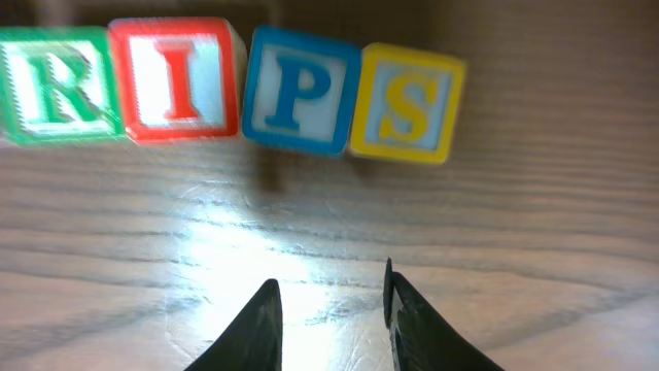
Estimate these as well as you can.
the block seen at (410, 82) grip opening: 0.029 m.
